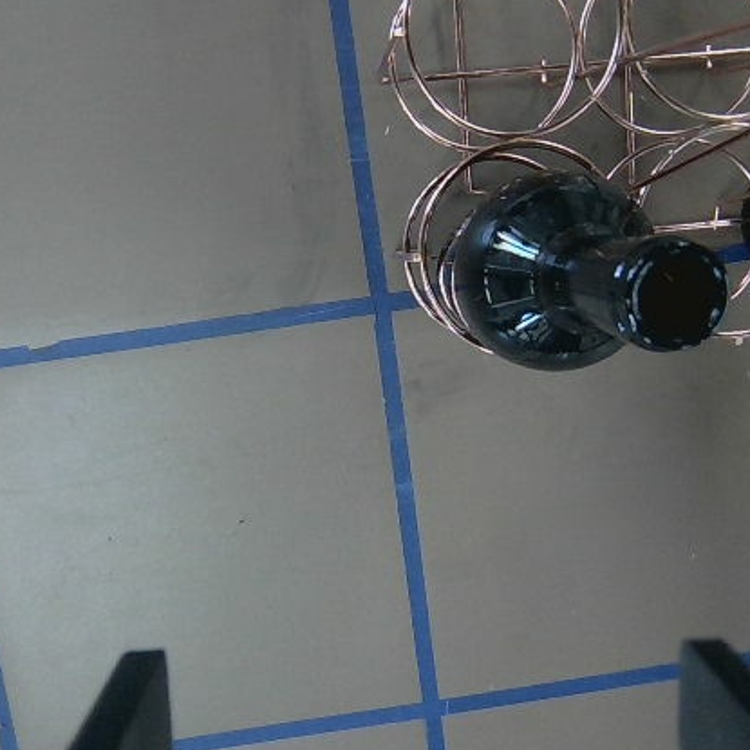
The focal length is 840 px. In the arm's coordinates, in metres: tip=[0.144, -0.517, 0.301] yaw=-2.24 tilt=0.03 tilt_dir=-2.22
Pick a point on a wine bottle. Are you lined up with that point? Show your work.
Wine bottle: at (562, 273)
Going straight down, the gripper lands at: (364, 410)
Offset right in the picture ≈ 0.056 m
Offset up in the picture ≈ 0.073 m
Picture right, in the arm's axes = (cos(yaw), sin(yaw)) = (cos(-2.24), sin(-2.24)) = (-0.620, -0.784)
Picture up, in the arm's axes = (-sin(yaw), cos(yaw)) = (0.784, -0.620)
Move = offset right · picture right + offset up · picture up = 0.056 · (-0.620, -0.784) + 0.073 · (0.784, -0.620) = (0.023, -0.089) m
Goal = tip + move = (0.144, -0.517) + (0.023, -0.089) = (0.167, -0.606) m
Length of the move = √(0.023² + (-0.089)²) = 0.092 m
Lined up (within 0.02 m)? 0.092 ≥ 0.02, so no
